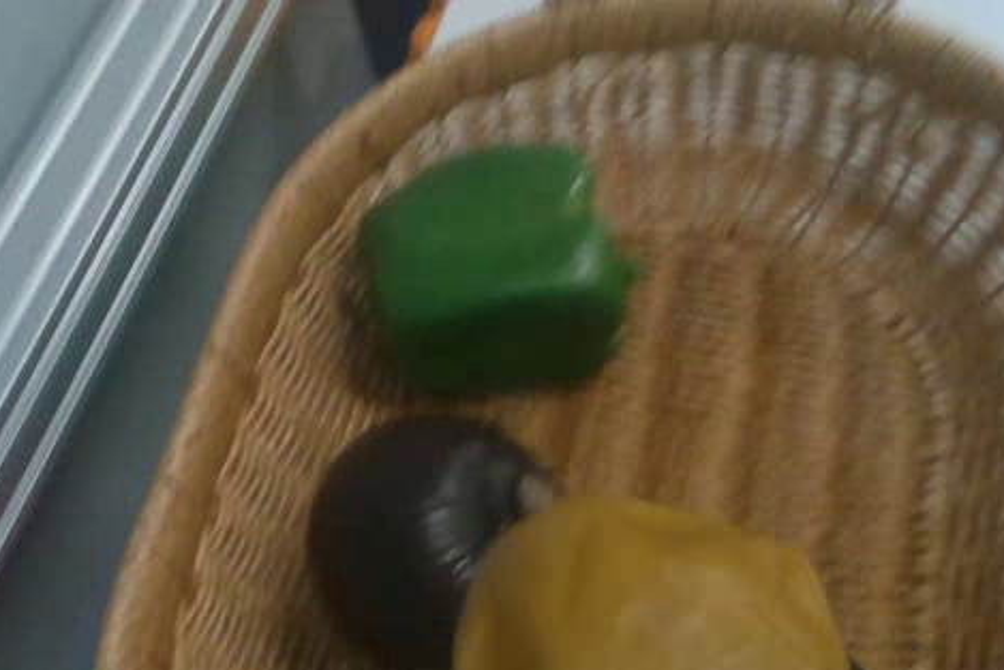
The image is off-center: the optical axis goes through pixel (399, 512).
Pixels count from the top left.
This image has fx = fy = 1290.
xyz of the green bell pepper relative to the camera, in inches, axes x forward, y right, z up.

(15.5, 1.2, 2.9)

xyz of the dark purple onion relative to the camera, in inches, axes x forward, y right, z up.

(13.7, 0.1, -0.2)

